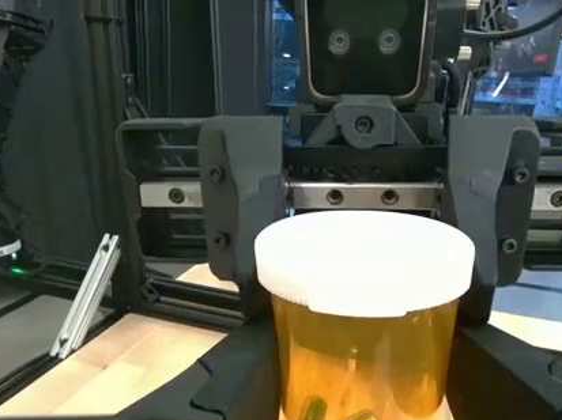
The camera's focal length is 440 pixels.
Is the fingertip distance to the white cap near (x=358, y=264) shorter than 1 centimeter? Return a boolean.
False
